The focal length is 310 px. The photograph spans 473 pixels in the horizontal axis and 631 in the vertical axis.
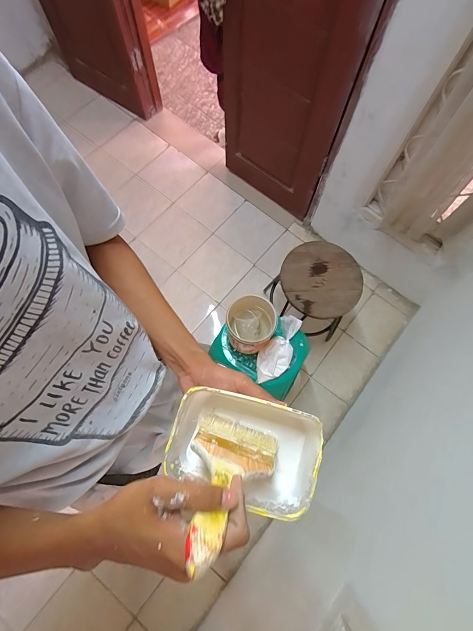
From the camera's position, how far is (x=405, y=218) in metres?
1.25

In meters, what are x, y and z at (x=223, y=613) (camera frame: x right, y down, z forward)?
(-0.055, 1.326, 1.334)

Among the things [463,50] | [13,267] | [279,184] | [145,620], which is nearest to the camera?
[13,267]

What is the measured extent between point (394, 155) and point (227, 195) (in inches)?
38.05

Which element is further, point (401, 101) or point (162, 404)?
point (401, 101)

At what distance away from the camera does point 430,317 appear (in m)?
1.46

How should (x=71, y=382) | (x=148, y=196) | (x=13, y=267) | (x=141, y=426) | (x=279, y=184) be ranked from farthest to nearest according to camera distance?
(x=148, y=196)
(x=279, y=184)
(x=141, y=426)
(x=71, y=382)
(x=13, y=267)

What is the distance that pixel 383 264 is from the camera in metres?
1.54

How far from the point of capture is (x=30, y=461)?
32.9 cm

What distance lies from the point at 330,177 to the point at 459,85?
58.8 centimetres

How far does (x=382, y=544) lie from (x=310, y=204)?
1513 millimetres

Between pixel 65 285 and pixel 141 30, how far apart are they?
2.10 meters

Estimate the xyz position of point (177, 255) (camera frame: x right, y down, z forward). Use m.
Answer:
(-0.318, -0.326, 1.720)

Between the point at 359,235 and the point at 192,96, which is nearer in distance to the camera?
the point at 359,235

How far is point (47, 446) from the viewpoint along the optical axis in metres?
0.34

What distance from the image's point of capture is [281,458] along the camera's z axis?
0.39 metres

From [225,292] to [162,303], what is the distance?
1207 millimetres

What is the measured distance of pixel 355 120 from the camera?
1116 millimetres

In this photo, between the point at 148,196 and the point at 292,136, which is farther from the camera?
the point at 148,196

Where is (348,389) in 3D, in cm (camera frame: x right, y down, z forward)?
(55.6, 36.7, 147.7)

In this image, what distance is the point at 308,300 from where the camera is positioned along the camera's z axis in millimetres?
1137

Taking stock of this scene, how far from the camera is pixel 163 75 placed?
90.43 inches

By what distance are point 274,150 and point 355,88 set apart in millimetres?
572
